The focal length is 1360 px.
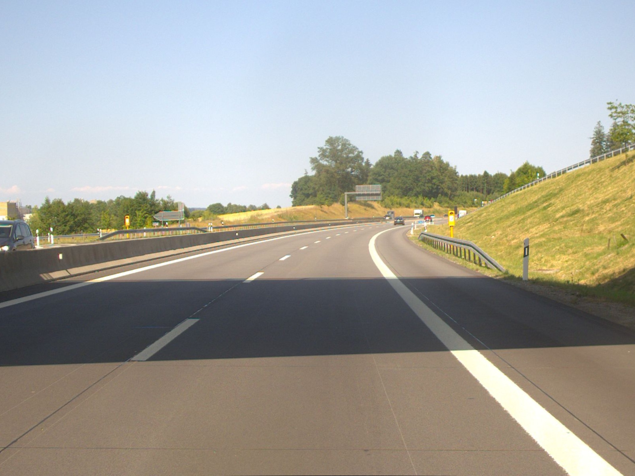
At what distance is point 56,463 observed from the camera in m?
8.51

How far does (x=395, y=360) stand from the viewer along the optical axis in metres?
14.8

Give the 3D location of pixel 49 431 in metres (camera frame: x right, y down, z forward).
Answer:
(-1.90, 1.36, 9.67)

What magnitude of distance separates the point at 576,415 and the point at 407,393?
180 centimetres

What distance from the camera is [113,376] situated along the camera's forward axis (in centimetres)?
1309

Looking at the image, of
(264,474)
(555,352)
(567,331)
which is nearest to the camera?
(264,474)

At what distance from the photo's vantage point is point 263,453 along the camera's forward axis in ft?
29.1

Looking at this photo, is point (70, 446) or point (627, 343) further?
point (627, 343)

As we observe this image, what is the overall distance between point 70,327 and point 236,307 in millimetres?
4865

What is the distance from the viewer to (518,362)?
578 inches

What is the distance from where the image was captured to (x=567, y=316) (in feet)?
70.9

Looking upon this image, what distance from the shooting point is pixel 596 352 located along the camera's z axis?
15.9 metres

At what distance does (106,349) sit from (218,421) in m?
5.72

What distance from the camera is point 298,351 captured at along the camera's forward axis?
15.6 meters

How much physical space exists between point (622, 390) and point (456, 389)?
1503 millimetres

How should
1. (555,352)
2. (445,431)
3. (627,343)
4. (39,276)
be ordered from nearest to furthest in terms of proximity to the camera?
(445,431) < (555,352) < (627,343) < (39,276)

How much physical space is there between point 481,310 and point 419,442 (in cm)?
1391

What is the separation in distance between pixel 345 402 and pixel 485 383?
1900 mm

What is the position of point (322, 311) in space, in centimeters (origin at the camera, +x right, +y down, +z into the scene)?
(8, 120, 2235)

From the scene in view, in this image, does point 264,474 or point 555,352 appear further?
point 555,352

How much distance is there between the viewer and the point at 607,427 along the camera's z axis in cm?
1012

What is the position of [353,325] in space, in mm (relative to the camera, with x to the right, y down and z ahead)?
(506, 1239, 19416)

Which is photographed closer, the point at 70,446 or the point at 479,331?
the point at 70,446
